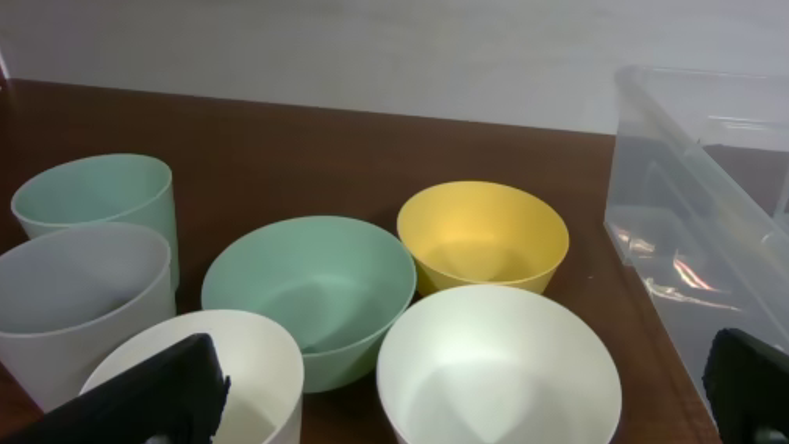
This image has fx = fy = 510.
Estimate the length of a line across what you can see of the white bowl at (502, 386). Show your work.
Physical size ≈ 11.6 cm
Opposite edges: (378, 372), (616, 372)
Size in pixels = 616 − 378 = 238 px
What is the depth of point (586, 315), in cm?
35.5
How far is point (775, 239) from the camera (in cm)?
21.5
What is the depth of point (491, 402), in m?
0.278
